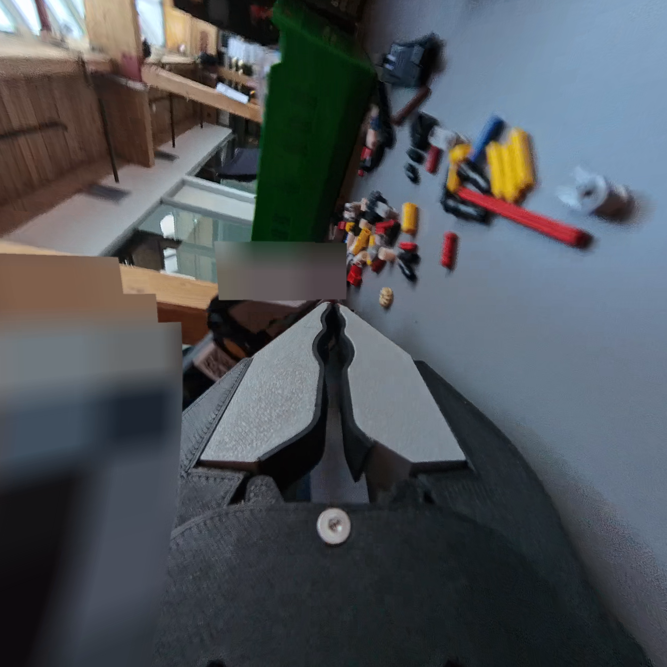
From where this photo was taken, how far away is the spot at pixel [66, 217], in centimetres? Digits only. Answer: 311.9
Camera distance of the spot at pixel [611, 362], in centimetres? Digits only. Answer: 6.7
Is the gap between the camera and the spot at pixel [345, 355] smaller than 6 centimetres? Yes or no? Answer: no
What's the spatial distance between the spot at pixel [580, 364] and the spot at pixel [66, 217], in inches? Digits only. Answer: 177.1
